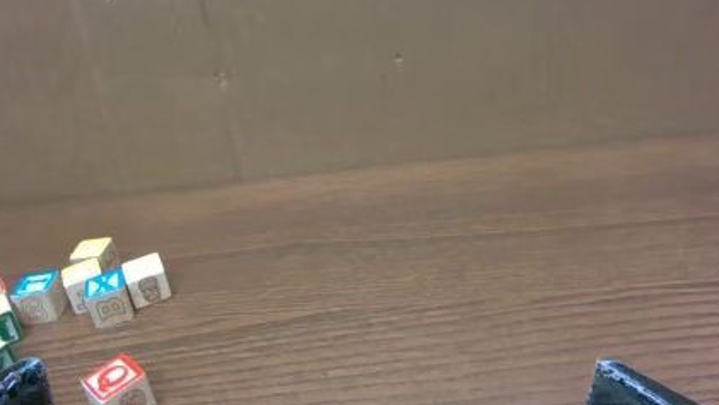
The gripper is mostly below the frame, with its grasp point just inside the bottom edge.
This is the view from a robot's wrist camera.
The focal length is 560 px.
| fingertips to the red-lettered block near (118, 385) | 280 millimetres |
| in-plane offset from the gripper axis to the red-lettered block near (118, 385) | left by 120 millimetres / down by 176 millimetres |
